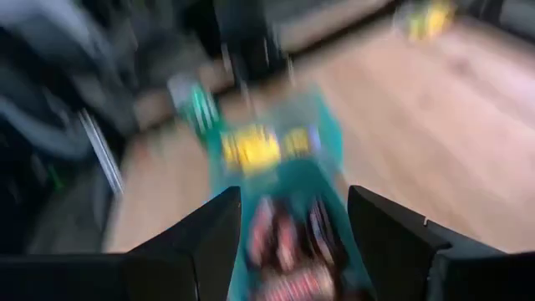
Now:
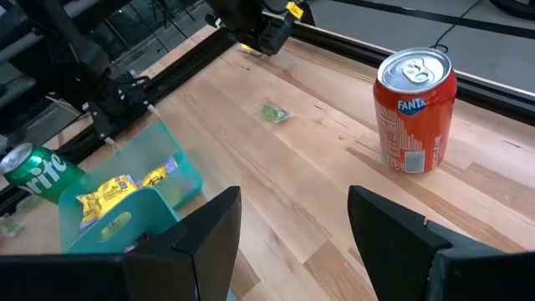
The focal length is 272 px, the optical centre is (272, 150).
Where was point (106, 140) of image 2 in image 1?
[246, 95]
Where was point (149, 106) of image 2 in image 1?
[289, 72]
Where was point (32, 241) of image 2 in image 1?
[172, 166]
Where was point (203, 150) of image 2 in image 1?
[347, 132]
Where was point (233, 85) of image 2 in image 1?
[389, 71]
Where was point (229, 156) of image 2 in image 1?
[377, 147]
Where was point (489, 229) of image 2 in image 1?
out of view
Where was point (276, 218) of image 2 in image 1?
hidden
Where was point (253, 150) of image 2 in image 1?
[408, 149]
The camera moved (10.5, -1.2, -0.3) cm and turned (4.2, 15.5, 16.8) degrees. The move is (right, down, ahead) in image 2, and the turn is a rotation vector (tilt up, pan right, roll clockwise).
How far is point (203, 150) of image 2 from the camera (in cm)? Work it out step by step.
Same point in image 1: (347, 132)
Lens distortion: small
With the camera's turn undone = (347, 132) rotated by (-4.2, -15.5, -16.8) degrees = (267, 142)
Shift in x = 267 − 203 = 64 px
Pixels from centre = 267 − 272 = -5 px
Depth = (focal length × move right − pixels from centre × move ahead) / shift = (272 × 10.5 − (-5) × (-0.3)) / 64 = (2856 − 1.5) / 64 = 2854.5 / 64 = 44.6 cm
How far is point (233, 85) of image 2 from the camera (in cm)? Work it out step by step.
Same point in image 1: (389, 71)
Lens distortion: small
With the camera's turn undone = (389, 71) rotated by (-4.2, -15.5, -16.8) degrees = (287, 79)
Shift in x = 287 − 233 = 54 px
Pixels from centre = 287 − 272 = 15 px
Depth = (focal length × move right − pixels from centre × move ahead) / shift = (272 × 10.5 − 15 × (-0.3)) / 54 = (2856 − (-4.5)) / 54 = 2860.5 / 54 = 53.0 cm
